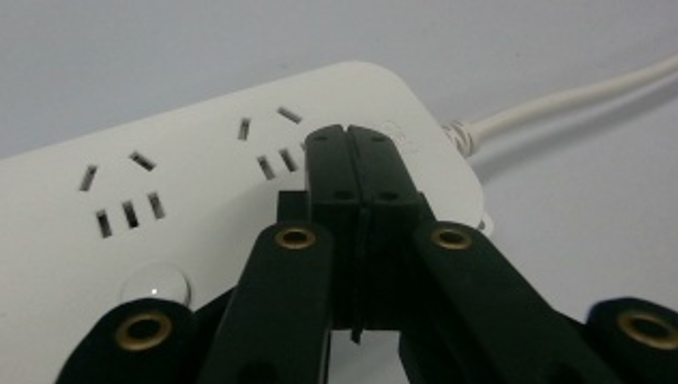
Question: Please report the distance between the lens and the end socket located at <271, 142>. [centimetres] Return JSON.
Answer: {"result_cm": 13.0}

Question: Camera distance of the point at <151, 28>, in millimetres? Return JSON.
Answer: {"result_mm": 195}

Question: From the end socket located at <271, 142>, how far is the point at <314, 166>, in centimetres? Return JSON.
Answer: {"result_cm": 4.0}

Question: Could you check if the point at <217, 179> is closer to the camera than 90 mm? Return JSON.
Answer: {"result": false}

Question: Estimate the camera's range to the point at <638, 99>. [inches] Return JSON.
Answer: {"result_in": 8.1}

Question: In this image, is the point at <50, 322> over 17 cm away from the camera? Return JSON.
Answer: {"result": false}

